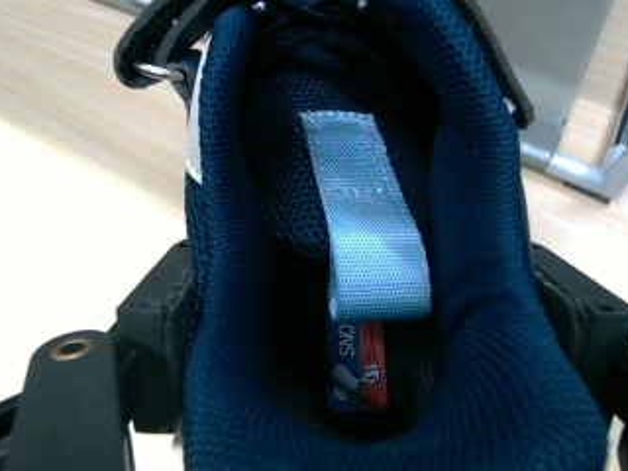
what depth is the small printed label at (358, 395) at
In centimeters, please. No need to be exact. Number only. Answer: 8
